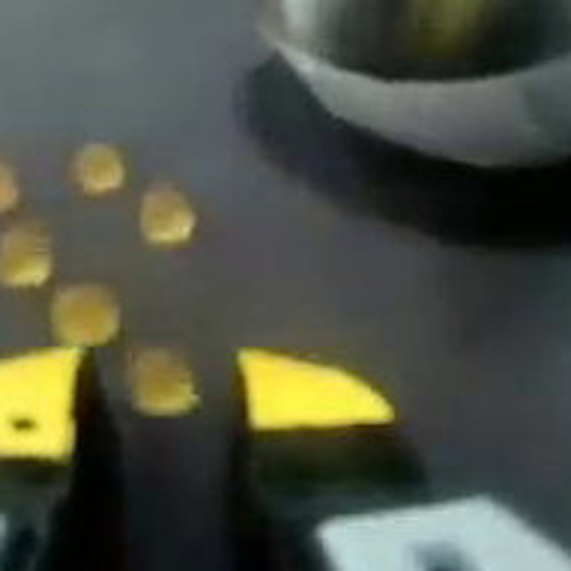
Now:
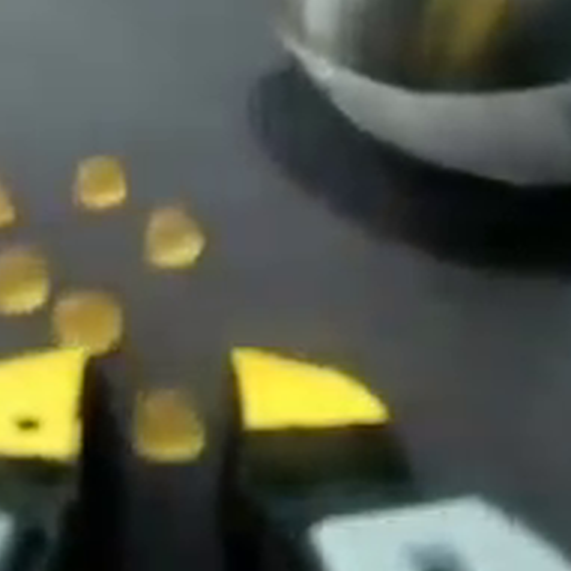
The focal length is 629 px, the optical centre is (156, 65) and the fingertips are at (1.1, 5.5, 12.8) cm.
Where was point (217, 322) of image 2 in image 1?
[209, 298]
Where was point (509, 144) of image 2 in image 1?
[474, 129]
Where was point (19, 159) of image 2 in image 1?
[22, 147]
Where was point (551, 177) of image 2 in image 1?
[516, 159]
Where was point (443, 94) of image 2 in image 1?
[413, 84]
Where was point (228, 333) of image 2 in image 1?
[219, 308]
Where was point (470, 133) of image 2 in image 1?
[439, 119]
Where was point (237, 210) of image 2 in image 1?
[225, 192]
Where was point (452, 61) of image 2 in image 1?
[422, 54]
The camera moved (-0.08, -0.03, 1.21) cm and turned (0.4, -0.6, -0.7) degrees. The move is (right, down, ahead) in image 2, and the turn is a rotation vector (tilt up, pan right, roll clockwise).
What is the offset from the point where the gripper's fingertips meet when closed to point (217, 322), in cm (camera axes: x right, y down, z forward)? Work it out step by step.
Same point in image 1: (209, 298)
Lens distortion: too large to triangulate
Depth by eye ~ 14.0 cm
Right of the camera ~ 1.5 cm
Down from the camera ~ 6.1 cm
Offset = (right, down, depth) - fingertips = (1.5, 6.1, 14.0) - (1.1, 5.5, 12.8) = (0.4, 0.6, 1.2) cm
Is that point where the fingertips would close? maybe
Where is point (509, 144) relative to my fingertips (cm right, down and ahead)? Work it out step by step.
Same point in image 1: (474, 129)
Lens distortion: too large to triangulate
Depth by eye ~ 14.2 cm
Right of the camera ~ 9.1 cm
Down from the camera ~ 2.0 cm
Offset = (right, down, depth) - fingertips = (9.1, 2.0, 14.2) - (1.1, 5.5, 12.8) = (8.0, -3.5, 1.4) cm
Is that point where the fingertips would close? no
